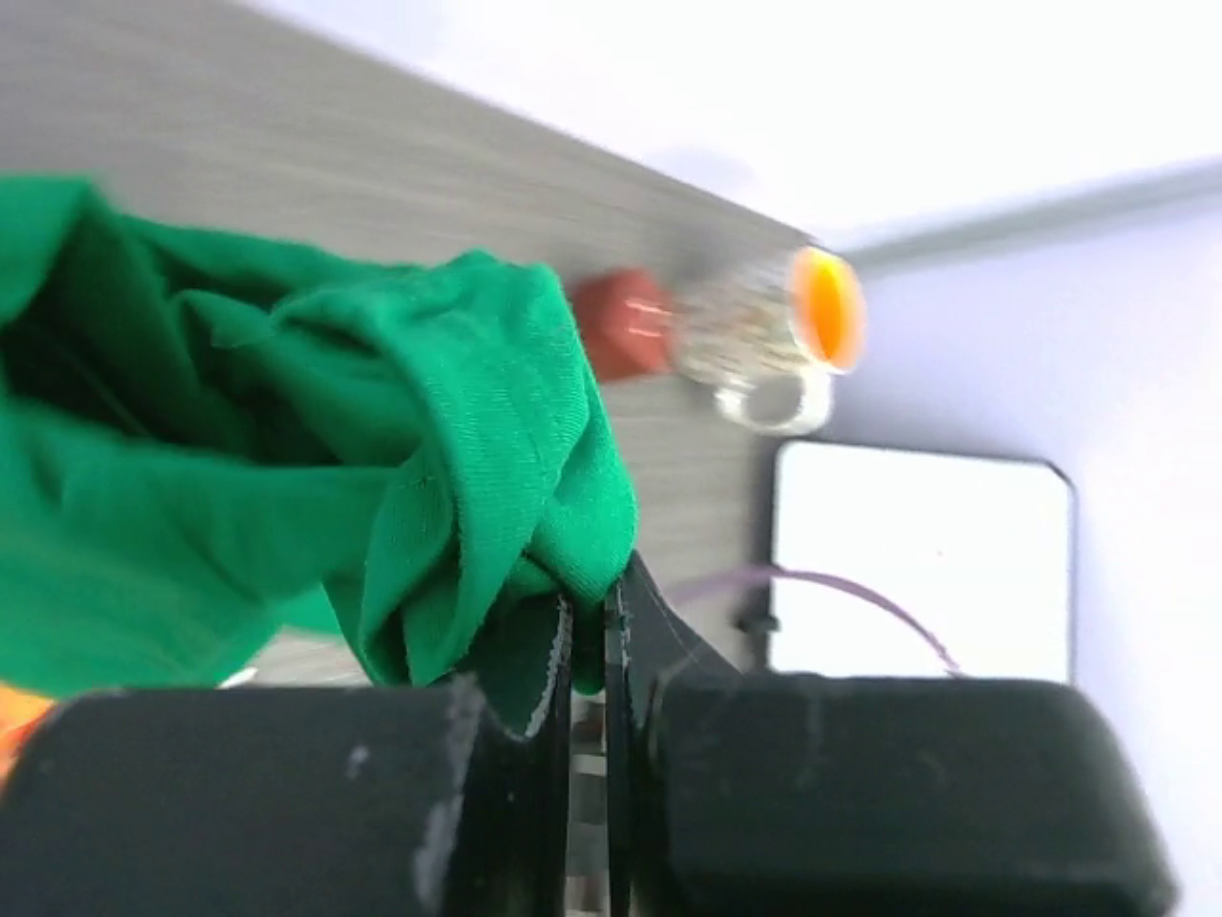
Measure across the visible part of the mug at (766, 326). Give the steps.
Actual span ≈ 13.4 cm
Endpoints: (748, 264), (798, 435)
Span in pixels = sqrt((798 - 748)^2 + (435 - 264)^2) = 178 px
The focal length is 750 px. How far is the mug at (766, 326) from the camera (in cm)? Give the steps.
Depth = focal length * actual span / span in pixels = 750 * 13.4 / 178 = 56.5 cm
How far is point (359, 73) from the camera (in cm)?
41.1
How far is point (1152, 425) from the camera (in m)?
0.67
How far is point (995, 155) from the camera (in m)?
0.59
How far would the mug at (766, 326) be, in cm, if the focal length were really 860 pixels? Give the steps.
Depth = focal length * actual span / span in pixels = 860 * 13.4 / 178 = 64.7 cm
